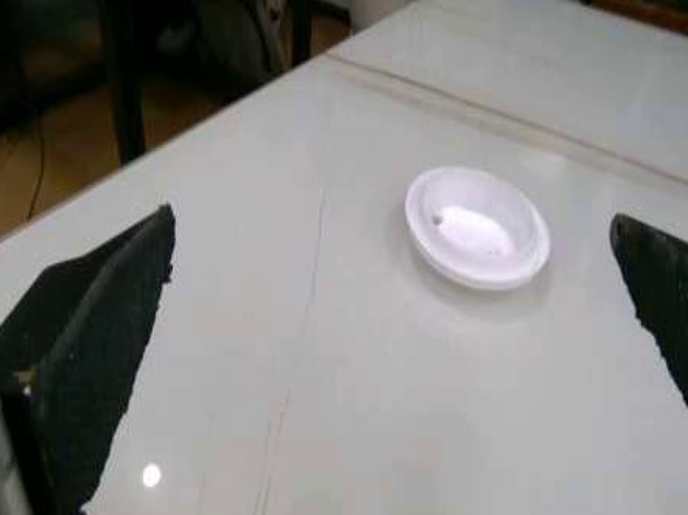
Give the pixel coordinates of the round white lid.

x=477, y=224

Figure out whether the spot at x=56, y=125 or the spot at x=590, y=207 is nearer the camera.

the spot at x=590, y=207

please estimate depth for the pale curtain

can't see any pale curtain

